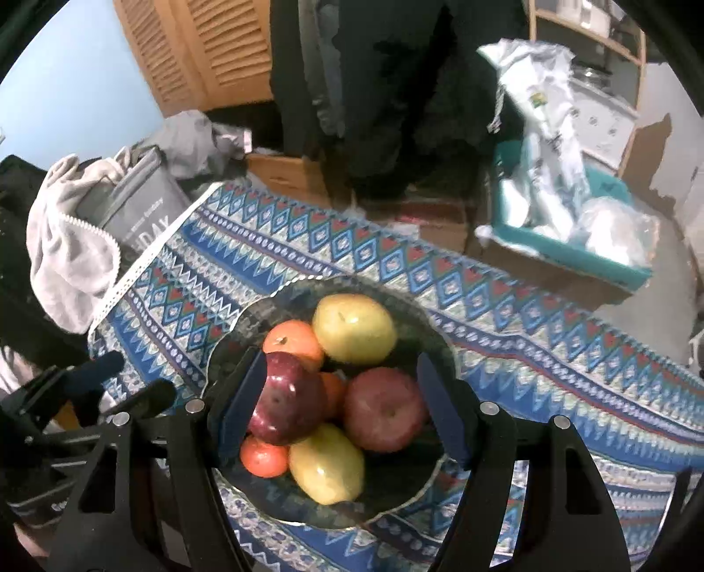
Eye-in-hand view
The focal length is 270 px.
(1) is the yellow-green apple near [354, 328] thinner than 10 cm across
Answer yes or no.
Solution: Yes.
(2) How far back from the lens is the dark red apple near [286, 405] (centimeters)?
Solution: Somewhere near 16.8 cm.
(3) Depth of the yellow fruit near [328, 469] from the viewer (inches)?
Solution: Roughly 6.7 in.
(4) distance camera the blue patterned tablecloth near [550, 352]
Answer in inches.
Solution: Close to 8.2 in.
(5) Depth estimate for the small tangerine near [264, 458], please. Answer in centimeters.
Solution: Close to 19.0 cm.
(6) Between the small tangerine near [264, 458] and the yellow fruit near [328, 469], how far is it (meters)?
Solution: That's roughly 0.059 m.
